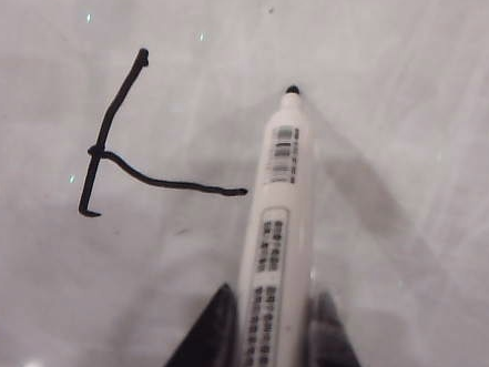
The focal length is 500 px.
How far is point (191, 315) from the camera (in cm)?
20.6
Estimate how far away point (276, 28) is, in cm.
16.8
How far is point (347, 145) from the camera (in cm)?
17.6
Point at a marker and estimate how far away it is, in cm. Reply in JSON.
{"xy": [275, 272], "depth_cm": 10.0}
